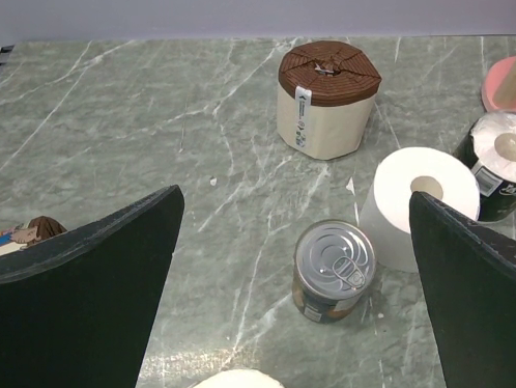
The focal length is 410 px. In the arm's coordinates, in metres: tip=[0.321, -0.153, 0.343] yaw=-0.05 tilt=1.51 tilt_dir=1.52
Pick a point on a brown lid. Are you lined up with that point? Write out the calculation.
Brown lid: at (340, 76)
Where the gripper would land if it went straight down: (276, 354)
Gap right in the image: about 0.054 m
Gap up in the image: about 0.280 m
Image right, in the arm's axes = (cos(yaw), sin(yaw)) = (cos(-0.05), sin(-0.05)) = (0.999, -0.050)
Image up, in the arm's axes = (-sin(yaw), cos(yaw)) = (0.050, 0.999)
Move = gap right * image right + gap up * image up = 0.054 * (0.999, -0.050) + 0.280 * (0.050, 0.999) = (0.068, 0.277) m
Goal = tip + move = (0.321, -0.153) + (0.068, 0.277) = (0.389, 0.124) m
Distance to move = sqrt(0.068^2 + 0.277^2) = 0.285 m
Lined up (within 0.02 m)? 0.285 >= 0.02, so no
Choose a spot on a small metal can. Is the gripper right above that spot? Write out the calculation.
Small metal can: at (334, 256)
Where the gripper would land if it went straight down: (276, 354)
Gap right in the image: about 0.046 m
Gap up in the image: about 0.064 m
Image right, in the arm's axes = (cos(yaw), sin(yaw)) = (cos(-0.05), sin(-0.05)) = (0.999, -0.050)
Image up, in the arm's axes = (-sin(yaw), cos(yaw)) = (0.050, 0.999)
Move = gap right * image right + gap up * image up = 0.046 * (0.999, -0.050) + 0.064 * (0.050, 0.999) = (0.049, 0.062) m
Goal = tip + move = (0.321, -0.153) + (0.049, 0.062) = (0.370, -0.091) m
Distance to move = sqrt(0.049^2 + 0.062^2) = 0.079 m
Lined up (within 0.02 m)? 0.079 >= 0.02, so no
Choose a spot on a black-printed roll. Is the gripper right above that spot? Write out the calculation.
Black-printed roll: at (511, 156)
Where the gripper would land if it went straight down: (276, 354)
Gap right in the image: about 0.244 m
Gap up in the image: about 0.186 m
Image right, in the arm's axes = (cos(yaw), sin(yaw)) = (cos(-0.05), sin(-0.05)) = (0.999, -0.050)
Image up, in the arm's axes = (-sin(yaw), cos(yaw)) = (0.050, 0.999)
Move = gap right * image right + gap up * image up = 0.244 * (0.999, -0.050) + 0.186 * (0.050, 0.999) = (0.253, 0.174) m
Goal = tip + move = (0.321, -0.153) + (0.253, 0.174) = (0.574, 0.021) m
Distance to move = sqrt(0.253^2 + 0.174^2) = 0.307 m
Lined up (within 0.02 m)? 0.307 >= 0.02, so no
